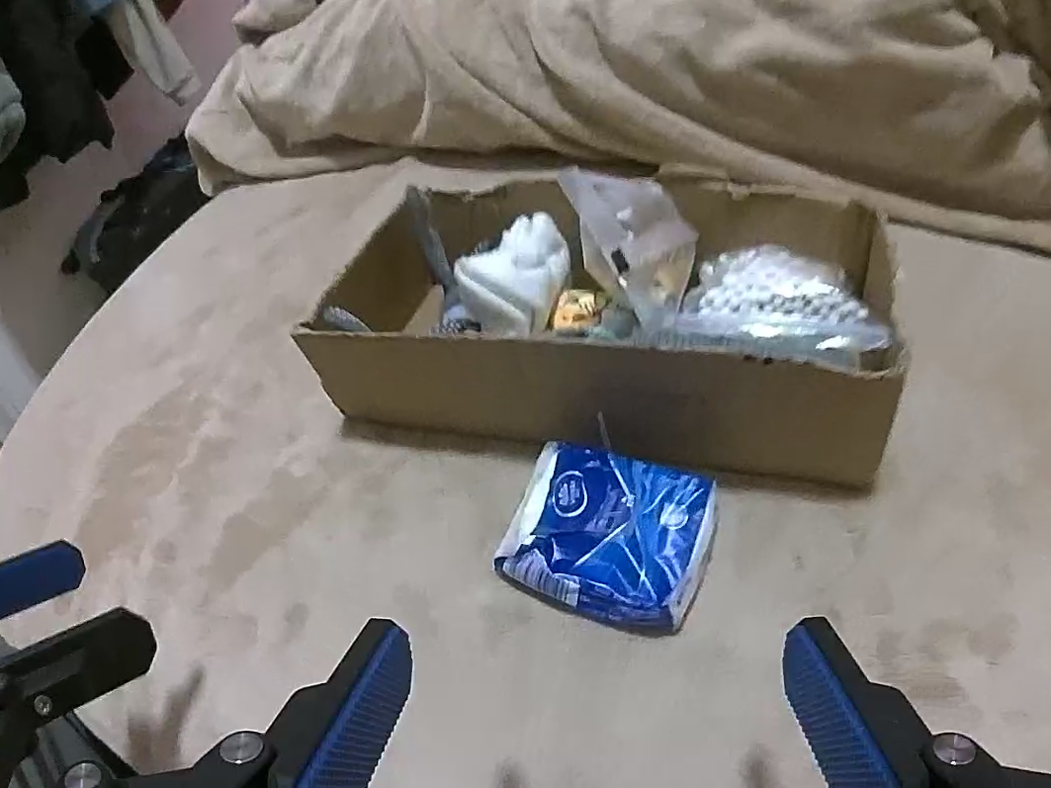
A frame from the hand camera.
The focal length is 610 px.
Looking at the gripper camera image, is the blue tissue pack narrower than 0.1 meters?
a) No
b) Yes
b

Toward the open cardboard box at (606, 406) in the image: is the blue tissue pack moved up or down?
a) down
b) up
b

Going by the photo, to move the open cardboard box at (606, 406) to where the bubbled white packet is, would you go right or left?
a) left
b) right
b

which way does the bubbled white packet need to move to get to the blue tissue pack? left or right?
a) left
b) right
a

